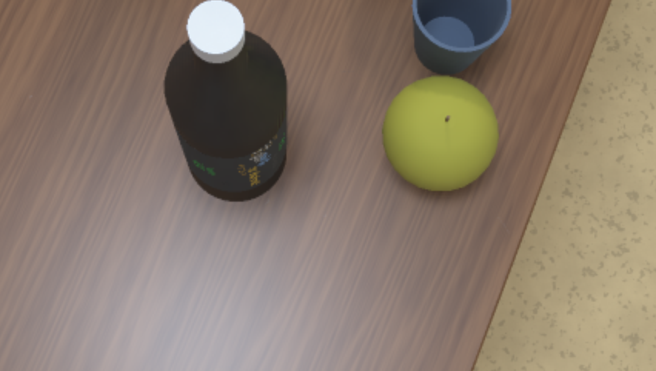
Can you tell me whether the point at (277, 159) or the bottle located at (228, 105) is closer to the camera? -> the bottle located at (228, 105)
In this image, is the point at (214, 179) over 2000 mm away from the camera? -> no
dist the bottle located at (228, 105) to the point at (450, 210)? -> approx. 273 mm
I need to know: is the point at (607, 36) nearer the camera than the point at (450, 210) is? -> no
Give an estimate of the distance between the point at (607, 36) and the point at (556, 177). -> approx. 219 mm
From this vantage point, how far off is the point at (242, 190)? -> approx. 919 mm
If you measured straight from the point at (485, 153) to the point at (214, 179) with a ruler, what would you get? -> approx. 193 mm
